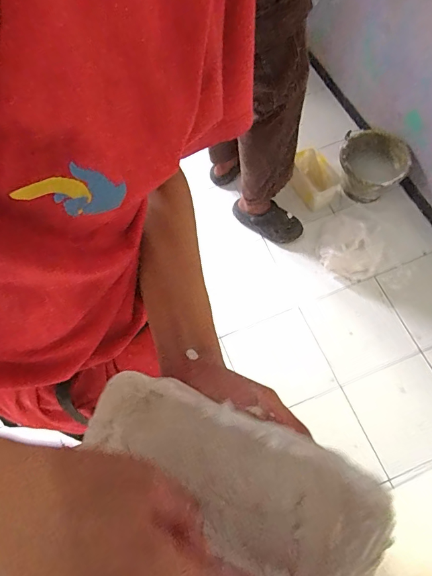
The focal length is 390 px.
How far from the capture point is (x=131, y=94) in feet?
0.690

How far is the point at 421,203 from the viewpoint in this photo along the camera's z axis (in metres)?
1.511

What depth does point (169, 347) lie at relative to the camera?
31.8cm

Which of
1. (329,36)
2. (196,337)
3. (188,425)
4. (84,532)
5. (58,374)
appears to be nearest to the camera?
(84,532)

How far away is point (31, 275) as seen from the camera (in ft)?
0.814

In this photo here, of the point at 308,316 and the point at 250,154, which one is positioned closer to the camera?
the point at 250,154

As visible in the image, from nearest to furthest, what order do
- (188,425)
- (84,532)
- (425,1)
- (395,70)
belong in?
(84,532), (188,425), (425,1), (395,70)

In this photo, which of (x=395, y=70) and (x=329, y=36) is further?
(x=329, y=36)

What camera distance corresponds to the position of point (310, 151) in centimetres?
154.3

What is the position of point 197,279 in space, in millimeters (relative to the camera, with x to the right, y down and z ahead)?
(-16, -7, 343)

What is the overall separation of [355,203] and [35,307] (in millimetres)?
1496

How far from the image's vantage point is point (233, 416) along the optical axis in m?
0.219

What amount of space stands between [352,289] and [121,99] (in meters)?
1.352

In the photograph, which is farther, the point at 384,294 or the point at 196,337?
the point at 384,294

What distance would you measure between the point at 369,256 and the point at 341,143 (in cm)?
44.9

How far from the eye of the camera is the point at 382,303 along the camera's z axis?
1418mm

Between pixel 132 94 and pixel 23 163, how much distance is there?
0.068m

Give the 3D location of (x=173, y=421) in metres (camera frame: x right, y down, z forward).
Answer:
(-0.029, 0.091, 0.268)

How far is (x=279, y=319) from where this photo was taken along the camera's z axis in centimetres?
144.8

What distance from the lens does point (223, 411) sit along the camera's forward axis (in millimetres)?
221

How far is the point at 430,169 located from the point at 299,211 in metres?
0.486

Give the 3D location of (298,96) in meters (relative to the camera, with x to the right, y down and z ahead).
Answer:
(0.235, -0.543, 1.115)

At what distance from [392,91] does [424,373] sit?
3.377 feet
